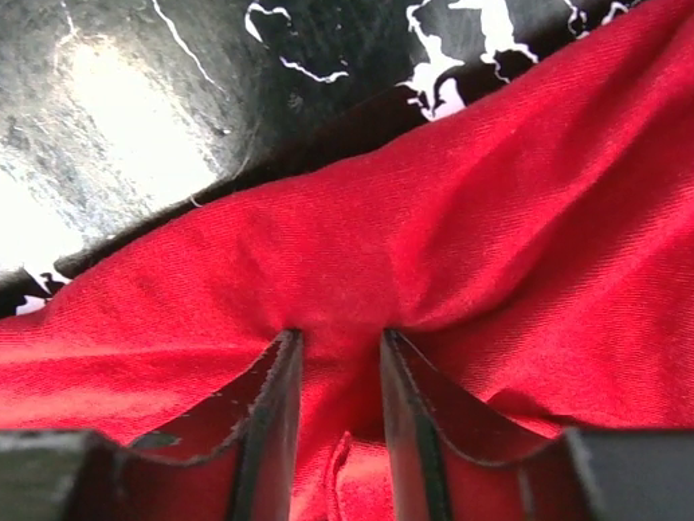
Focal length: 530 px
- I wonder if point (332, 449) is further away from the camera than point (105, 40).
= Yes
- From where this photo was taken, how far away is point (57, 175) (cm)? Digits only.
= 11.6
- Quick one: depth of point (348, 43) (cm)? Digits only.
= 10.6
